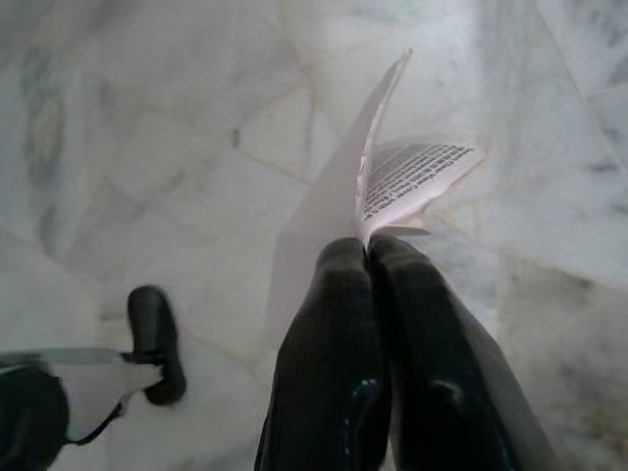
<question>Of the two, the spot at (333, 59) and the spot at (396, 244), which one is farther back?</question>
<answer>the spot at (333, 59)</answer>
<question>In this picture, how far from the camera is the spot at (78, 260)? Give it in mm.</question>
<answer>717 millimetres</answer>
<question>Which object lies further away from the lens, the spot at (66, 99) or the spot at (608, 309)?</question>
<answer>the spot at (66, 99)</answer>
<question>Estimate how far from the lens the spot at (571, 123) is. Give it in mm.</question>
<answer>650 millimetres</answer>
